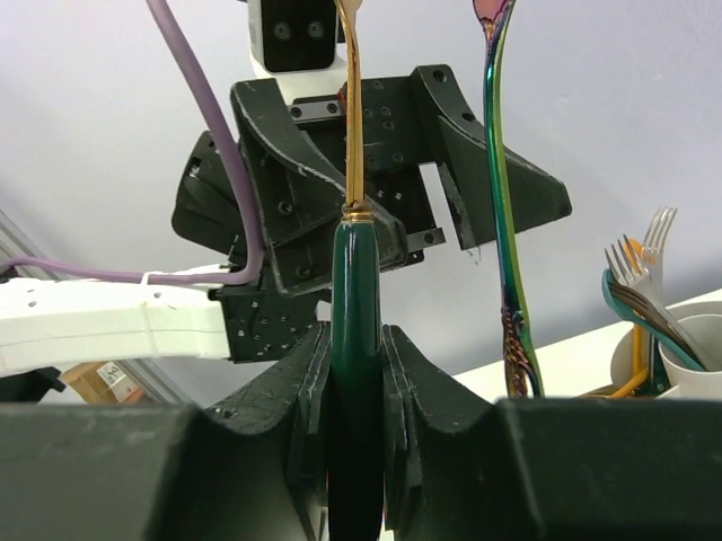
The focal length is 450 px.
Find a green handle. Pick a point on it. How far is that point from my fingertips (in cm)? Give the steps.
Where the fingertips would meet: at (349, 325), depth ≈ 14.9 cm
Green handle: at (354, 299), depth ≈ 10.0 cm
Ahead = object depth − fingertip depth = 10.0 − 14.9 = -4.9 cm
Right of the fingertips ≈ 0.2 cm
Down from the fingertips ≈ -1.2 cm
Straight-line distance = √(ahead² + right² + down²) = √((-4.9)² + 0.2² + (-1.2)²) = 5.0 cm
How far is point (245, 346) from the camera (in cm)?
31.5
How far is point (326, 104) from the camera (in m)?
0.229
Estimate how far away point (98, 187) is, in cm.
58.2
